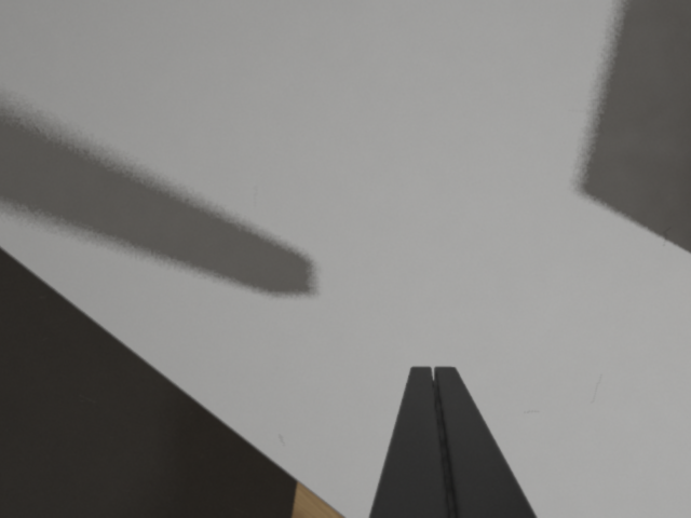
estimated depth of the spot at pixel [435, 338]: 14.9 cm.
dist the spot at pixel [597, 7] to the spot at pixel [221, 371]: 12.3 cm.
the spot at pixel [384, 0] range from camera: 11.8 cm.
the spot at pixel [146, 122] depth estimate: 13.1 cm.
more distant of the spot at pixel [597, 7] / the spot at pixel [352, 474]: The spot at pixel [352, 474].
